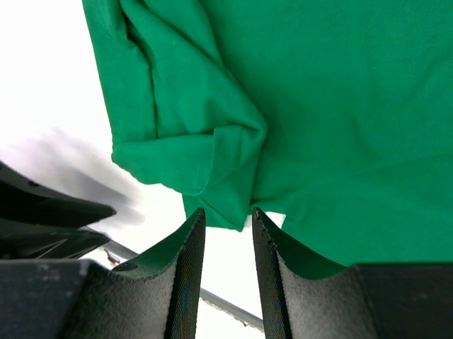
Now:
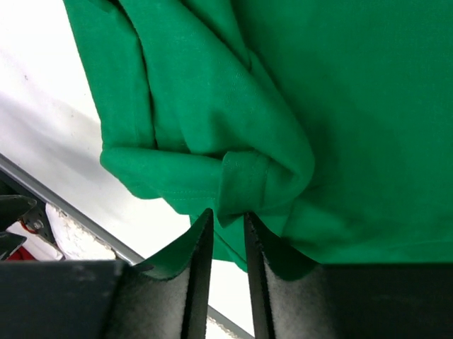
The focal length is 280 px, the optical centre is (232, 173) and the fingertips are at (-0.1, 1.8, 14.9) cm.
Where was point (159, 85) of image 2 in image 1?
[167, 93]
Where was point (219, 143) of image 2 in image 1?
[209, 122]
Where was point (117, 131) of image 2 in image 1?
[127, 133]
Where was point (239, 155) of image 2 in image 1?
[224, 128]
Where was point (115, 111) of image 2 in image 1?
[126, 117]
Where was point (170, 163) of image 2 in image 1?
[173, 143]
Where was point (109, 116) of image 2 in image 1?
[120, 123]
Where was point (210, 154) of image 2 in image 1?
[203, 131]
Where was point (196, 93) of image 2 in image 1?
[196, 92]
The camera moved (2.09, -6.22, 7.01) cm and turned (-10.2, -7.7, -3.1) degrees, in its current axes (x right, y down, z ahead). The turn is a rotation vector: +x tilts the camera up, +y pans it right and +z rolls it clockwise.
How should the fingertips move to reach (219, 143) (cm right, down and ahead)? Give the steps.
In image 1: (209, 122)
Lens distortion: small
Without the rotation = (209, 122) rotated by (10.2, 7.7, 3.1) degrees = (251, 68)
Disparity in y = 68 - 143 = -75 px
Pixels from centre = 68 - 173 = -105 px
Depth = (focal length · move down - pixels from centre · move ahead) / disparity = (280 · (-6.22) - (-105) · 7.01) / (-75) = (-1741.6 - (-736.05)) / (-75) = -1005.55 / (-75) = 13.4 cm
Right of the camera = (x - centre x) · depth / focal length = (219 - 232) · 13.4 / 280 = -0.6 cm
Down from the camera = (y - centre y) · depth / focal length = (143 - 173) · 13.4 / 280 = -1.4 cm
Offset = (right, down, depth) - fingertips = (-0.6, -1.4, 13.4) - (-0.1, 1.8, 14.9) = (-0.5, -3.2, -1.5) cm
Between the fingers? no
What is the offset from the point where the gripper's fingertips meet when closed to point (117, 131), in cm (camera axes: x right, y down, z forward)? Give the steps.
In image 1: (127, 133)
Lens distortion: small
Without the rotation = (127, 133) rotated by (10.2, 7.7, 3.1) degrees = (168, 78)
Disparity in y = 78 - 131 = -53 px
Pixels from centre = 78 - 173 = -95 px
Depth = (focal length · move down - pixels from centre · move ahead) / disparity = (280 · (-6.22) - (-95) · 7.01) / (-53) = (-1741.6 - (-665.95)) / (-53) = -1075.65 / (-53) = 20.3 cm
Right of the camera = (x - centre x) · depth / focal length = (117 - 232) · 20.3 / 280 = -8.3 cm
Down from the camera = (y - centre y) · depth / focal length = (131 - 173) · 20.3 / 280 = -3.0 cm
Offset = (right, down, depth) - fingertips = (-8.3, -3.0, 20.3) - (-0.1, 1.8, 14.9) = (-8.2, -4.8, 5.4) cm
Between the fingers? no
